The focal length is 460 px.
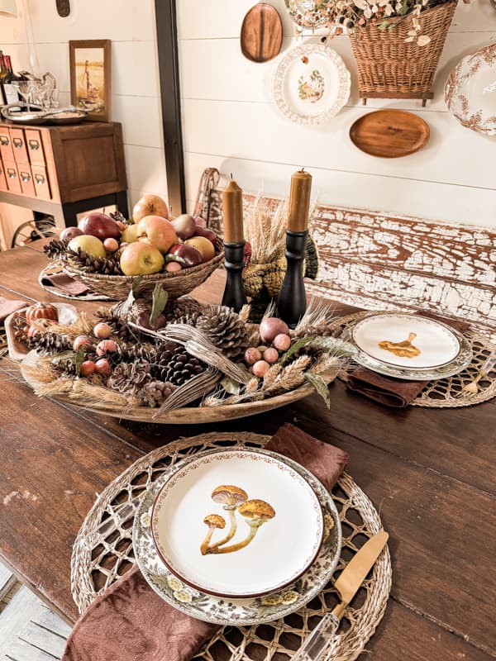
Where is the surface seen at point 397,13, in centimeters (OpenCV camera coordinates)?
(45, -95, 140)

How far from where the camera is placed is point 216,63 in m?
2.16

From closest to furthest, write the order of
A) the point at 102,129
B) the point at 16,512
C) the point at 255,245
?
the point at 16,512, the point at 255,245, the point at 102,129

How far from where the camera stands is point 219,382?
0.74 meters

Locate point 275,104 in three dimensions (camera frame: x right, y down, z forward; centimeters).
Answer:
(12, -101, 207)

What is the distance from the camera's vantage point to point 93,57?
2570 mm

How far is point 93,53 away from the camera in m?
2.56

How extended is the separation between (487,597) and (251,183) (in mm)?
2062

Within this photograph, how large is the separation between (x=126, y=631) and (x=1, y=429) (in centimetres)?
44

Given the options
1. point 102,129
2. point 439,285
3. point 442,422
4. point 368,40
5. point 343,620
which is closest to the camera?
point 343,620

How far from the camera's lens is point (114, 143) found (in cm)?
265

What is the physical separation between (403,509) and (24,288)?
1.16 metres

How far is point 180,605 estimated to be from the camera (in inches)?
19.5

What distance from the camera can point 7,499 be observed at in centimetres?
65

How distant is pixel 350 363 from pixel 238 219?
370 mm

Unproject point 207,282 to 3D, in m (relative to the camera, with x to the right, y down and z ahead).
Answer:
(-0.12, -0.14, 1.39)

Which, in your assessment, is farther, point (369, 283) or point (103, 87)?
point (103, 87)

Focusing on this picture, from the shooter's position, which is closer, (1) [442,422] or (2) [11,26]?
(1) [442,422]

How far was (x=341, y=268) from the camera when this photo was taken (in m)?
2.10

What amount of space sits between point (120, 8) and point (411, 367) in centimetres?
244

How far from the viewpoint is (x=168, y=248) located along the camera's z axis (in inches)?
37.0

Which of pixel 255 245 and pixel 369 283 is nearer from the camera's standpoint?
pixel 255 245

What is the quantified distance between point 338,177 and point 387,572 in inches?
70.1
